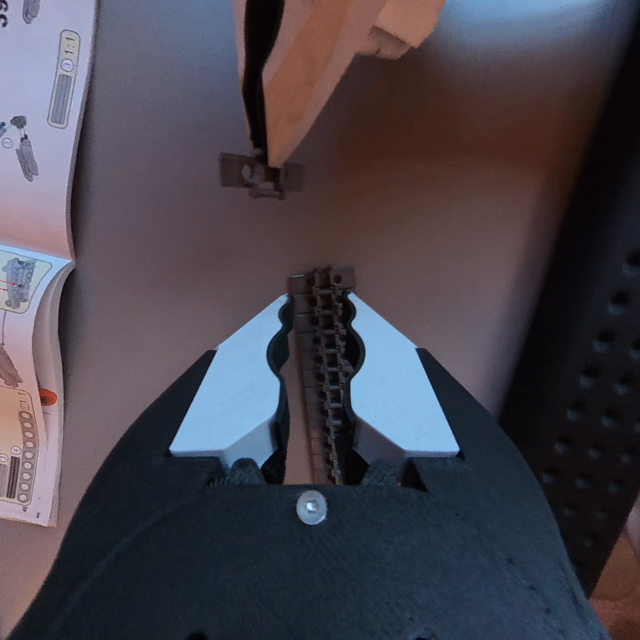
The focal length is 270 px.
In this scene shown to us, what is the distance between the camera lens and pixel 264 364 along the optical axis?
8.8 cm

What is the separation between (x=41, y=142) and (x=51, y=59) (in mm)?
41

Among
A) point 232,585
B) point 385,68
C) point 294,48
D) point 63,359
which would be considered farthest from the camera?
point 63,359

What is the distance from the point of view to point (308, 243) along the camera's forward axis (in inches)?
6.27

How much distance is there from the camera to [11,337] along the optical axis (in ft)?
0.47

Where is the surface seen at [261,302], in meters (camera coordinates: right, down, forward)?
(-0.036, -0.011, 0.164)

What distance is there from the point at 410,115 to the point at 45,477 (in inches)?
12.55

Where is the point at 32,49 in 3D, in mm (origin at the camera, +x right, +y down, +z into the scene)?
(-145, -136, 135)

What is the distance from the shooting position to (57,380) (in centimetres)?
16.2

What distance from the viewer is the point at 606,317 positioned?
5.87 inches

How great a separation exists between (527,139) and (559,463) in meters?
0.19

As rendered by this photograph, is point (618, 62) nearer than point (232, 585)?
No

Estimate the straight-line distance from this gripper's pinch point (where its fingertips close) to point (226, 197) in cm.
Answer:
7.6

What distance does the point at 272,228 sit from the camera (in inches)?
6.18

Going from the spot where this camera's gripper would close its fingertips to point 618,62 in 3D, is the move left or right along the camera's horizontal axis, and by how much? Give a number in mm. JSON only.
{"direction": "right", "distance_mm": 164}

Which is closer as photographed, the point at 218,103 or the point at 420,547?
the point at 420,547

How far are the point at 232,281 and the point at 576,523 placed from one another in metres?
0.27

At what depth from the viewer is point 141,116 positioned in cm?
14.4

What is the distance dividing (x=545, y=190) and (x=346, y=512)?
0.20 metres

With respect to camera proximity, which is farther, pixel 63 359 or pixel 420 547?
pixel 63 359

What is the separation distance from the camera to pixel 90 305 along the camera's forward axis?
0.16m

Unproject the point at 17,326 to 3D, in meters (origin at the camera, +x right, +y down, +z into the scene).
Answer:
(-0.159, 0.004, 0.141)

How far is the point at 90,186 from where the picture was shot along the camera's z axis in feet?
0.49

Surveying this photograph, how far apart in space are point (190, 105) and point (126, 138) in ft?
0.13

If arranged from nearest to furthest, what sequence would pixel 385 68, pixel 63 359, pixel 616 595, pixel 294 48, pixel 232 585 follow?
pixel 232 585 → pixel 294 48 → pixel 385 68 → pixel 63 359 → pixel 616 595

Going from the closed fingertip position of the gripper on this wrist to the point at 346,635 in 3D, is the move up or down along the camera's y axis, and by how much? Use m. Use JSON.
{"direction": "down", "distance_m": 0.058}

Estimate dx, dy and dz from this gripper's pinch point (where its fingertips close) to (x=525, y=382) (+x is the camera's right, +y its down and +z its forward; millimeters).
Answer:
(129, 53, 15)
